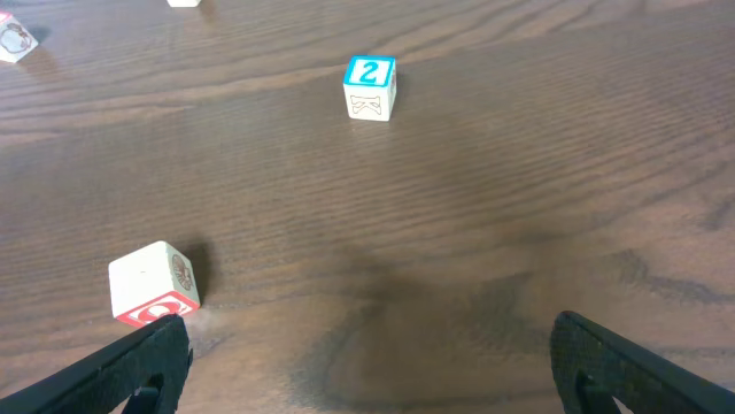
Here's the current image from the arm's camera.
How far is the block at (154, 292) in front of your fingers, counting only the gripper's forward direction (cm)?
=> 7
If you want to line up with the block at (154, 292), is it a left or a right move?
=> left
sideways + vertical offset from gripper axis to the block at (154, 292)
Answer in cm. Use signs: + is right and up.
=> (-10, -4)
